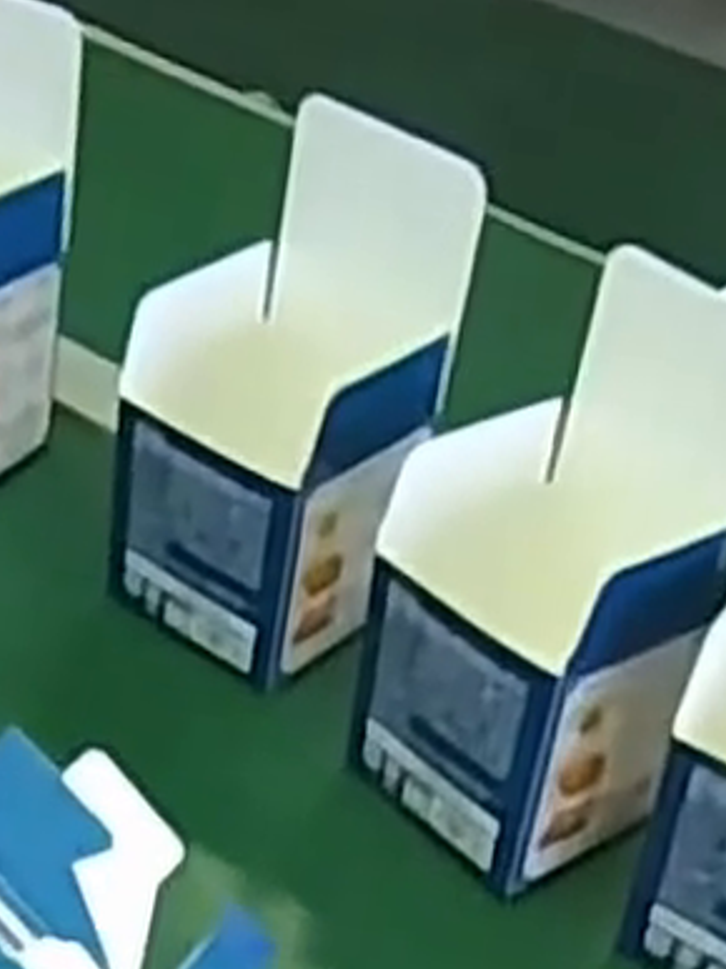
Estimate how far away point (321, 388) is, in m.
0.623
